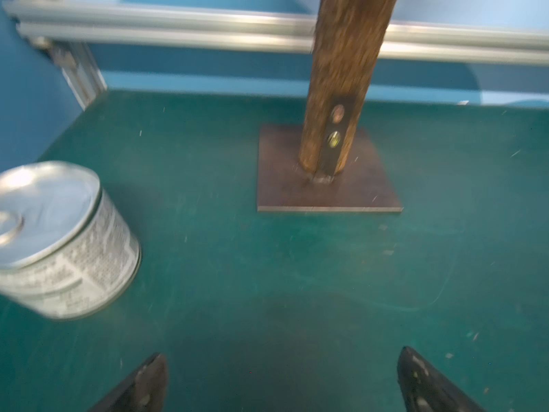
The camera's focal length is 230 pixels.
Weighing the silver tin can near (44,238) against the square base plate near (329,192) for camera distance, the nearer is the silver tin can.
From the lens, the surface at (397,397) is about 4.9 inches away.
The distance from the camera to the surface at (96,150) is 10.3 inches.
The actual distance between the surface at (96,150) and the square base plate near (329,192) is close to 10.0 inches.
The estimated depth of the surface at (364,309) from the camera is 6.3 inches.
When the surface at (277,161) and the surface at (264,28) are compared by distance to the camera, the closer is the surface at (277,161).
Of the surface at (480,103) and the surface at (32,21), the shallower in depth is the surface at (32,21).
